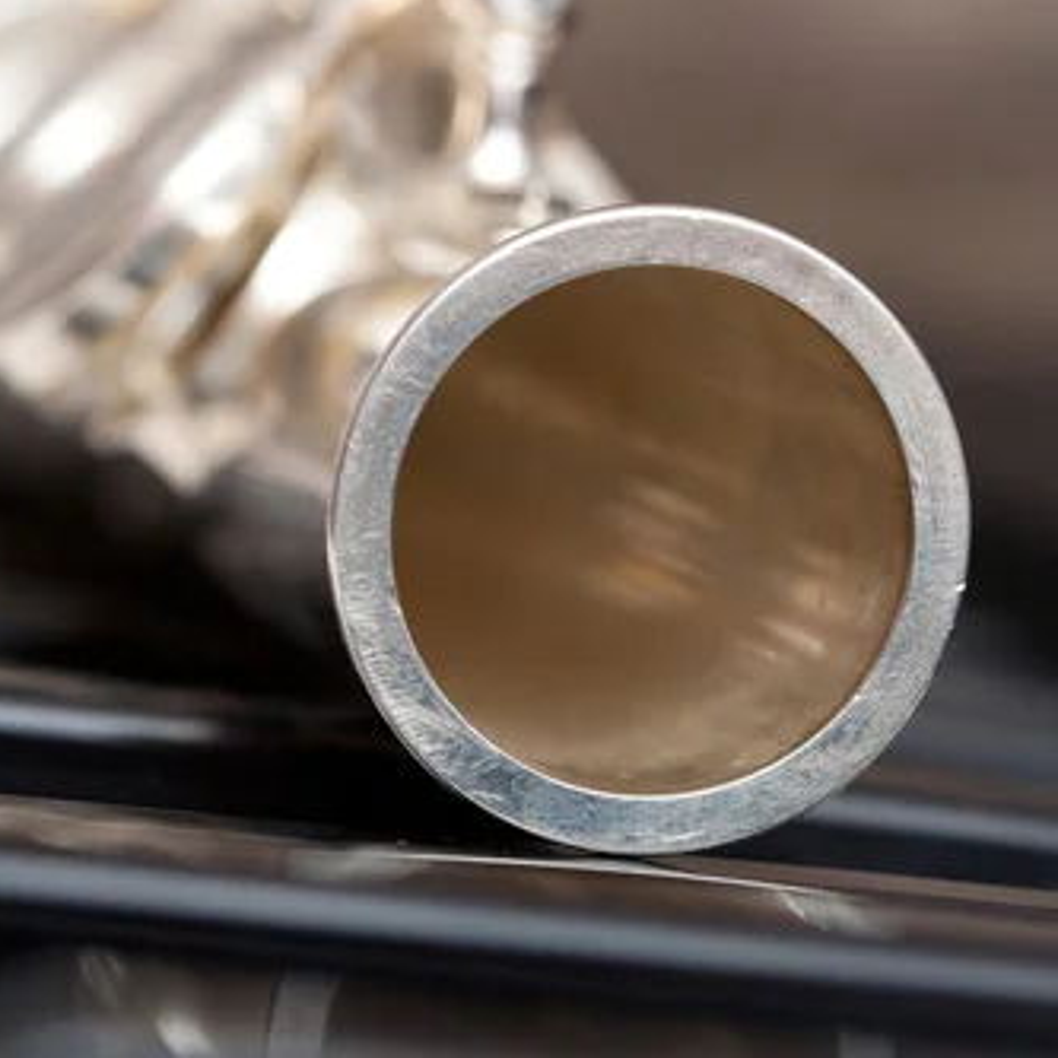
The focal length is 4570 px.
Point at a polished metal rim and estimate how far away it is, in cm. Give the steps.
Pixel: (376, 513)
Edge pixels: (490, 811), (795, 246)
Apparent size = sqrt((795 - 490)^2 + (811 - 246)^2) = 642 px
Actual size ≈ 2.3 cm
Distance = focal length * actual size / apparent size = 4570 * 2.3 / 642 = 16.4 cm
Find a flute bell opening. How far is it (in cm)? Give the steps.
Pixel: (652, 529)
Edge pixels: (525, 764), (773, 300)
Apparent size = sqrt((773 - 525)^2 + (764 - 300)^2) = 526 px
Actual size ≈ 2.0 cm
Distance = focal length * actual size / apparent size = 4570 * 2.0 / 526 = 17.4 cm
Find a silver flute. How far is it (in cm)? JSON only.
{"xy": [297, 303], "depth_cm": 18.5}
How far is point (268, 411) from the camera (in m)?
0.186
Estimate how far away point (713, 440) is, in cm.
17.9
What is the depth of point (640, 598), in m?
0.179
